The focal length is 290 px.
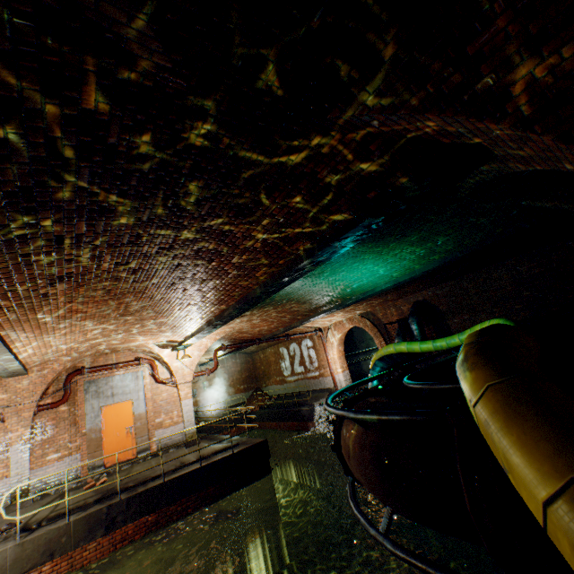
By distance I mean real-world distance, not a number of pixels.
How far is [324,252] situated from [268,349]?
2003 centimetres

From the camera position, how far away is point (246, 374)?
25.5 meters

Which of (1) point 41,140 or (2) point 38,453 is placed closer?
(1) point 41,140

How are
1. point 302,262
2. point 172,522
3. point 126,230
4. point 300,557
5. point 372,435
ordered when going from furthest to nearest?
point 300,557 > point 172,522 > point 302,262 > point 126,230 > point 372,435

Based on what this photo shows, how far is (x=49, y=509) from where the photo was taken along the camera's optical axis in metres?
8.74

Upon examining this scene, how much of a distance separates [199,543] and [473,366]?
461 inches

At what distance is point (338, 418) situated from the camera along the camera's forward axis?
3686mm

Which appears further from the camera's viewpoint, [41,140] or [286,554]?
[286,554]

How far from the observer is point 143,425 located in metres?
11.4

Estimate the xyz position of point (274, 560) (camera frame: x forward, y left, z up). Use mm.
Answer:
(10445, 441, -9939)

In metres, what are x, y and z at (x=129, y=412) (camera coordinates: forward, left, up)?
(11.33, 6.21, -4.94)

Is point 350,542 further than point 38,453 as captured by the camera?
Yes

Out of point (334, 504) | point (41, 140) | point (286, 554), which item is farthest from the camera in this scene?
point (334, 504)

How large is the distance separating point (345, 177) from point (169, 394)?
12.2m

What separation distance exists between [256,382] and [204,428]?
6700 mm

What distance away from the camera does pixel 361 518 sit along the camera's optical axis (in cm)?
291

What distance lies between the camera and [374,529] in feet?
8.80

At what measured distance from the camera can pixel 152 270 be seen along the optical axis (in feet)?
17.0

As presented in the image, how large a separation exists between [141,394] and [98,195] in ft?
36.0

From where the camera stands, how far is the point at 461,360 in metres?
1.86

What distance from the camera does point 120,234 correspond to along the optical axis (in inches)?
151

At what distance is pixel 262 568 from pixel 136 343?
917cm

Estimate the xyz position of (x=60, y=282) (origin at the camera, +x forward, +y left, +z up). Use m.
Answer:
(4.52, 3.57, 0.06)
